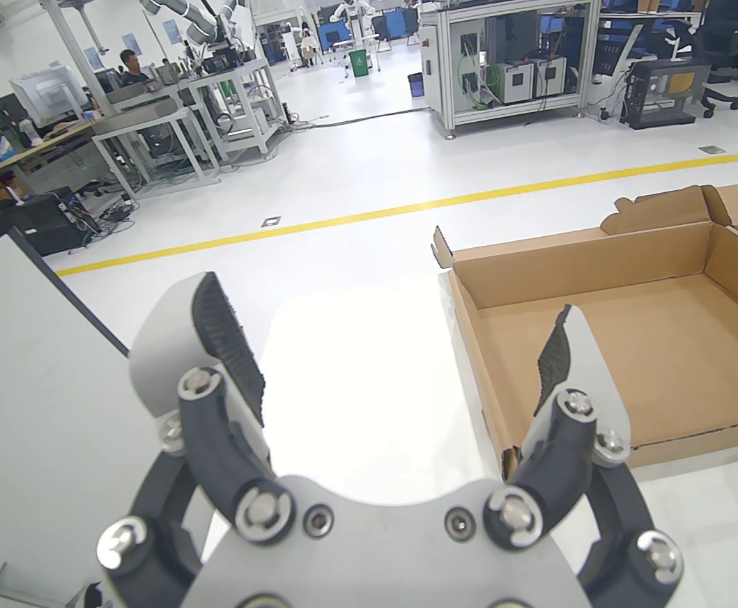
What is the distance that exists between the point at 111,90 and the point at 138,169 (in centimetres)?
89.3

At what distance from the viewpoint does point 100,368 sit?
49.7cm

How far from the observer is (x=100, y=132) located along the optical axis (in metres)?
3.031

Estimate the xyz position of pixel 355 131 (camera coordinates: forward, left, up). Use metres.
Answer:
(3.458, 0.151, 1.831)

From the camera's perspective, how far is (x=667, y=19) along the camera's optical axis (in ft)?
6.713

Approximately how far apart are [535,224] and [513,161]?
33.40 inches

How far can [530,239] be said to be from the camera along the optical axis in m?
0.400

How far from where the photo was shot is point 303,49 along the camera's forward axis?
594.2 centimetres

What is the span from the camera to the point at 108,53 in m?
3.599

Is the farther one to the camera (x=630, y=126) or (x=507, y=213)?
(x=630, y=126)

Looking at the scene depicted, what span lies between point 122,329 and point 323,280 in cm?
109.3

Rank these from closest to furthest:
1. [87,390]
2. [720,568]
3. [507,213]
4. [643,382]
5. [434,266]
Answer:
[720,568] → [643,382] → [87,390] → [434,266] → [507,213]

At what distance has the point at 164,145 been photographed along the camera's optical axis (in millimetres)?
3541

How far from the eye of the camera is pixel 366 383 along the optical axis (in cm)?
36.7

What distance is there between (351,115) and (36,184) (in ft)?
10.212

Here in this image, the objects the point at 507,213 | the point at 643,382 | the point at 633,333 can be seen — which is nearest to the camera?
the point at 643,382

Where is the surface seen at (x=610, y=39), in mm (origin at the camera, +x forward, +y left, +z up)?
(2408, -1998, 2195)

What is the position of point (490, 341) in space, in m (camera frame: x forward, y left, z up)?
(0.366, -0.136, -0.042)

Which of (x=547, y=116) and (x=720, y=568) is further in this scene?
(x=547, y=116)

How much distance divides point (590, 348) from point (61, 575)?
1.834ft

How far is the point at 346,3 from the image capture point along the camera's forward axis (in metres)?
5.245

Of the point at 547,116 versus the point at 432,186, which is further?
the point at 547,116

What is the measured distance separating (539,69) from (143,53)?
4.397 m
